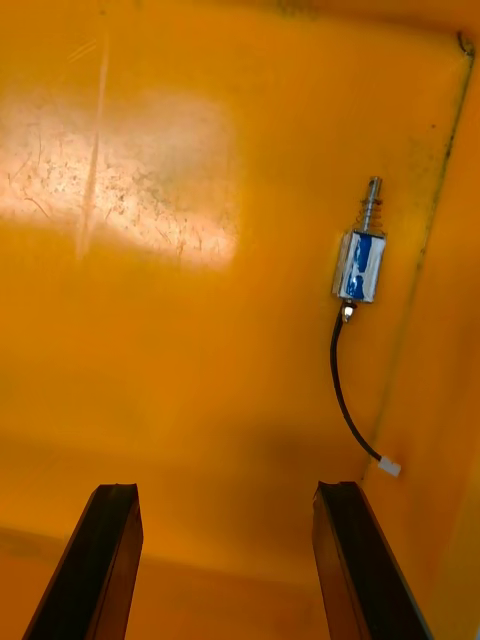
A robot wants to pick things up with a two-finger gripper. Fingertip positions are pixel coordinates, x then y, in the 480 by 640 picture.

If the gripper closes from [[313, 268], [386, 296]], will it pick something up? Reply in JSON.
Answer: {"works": true}

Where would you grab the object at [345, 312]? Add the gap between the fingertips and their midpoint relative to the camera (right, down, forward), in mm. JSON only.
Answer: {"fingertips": [[316, 240], [401, 260]], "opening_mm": 39, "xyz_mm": [57, -26, 172]}

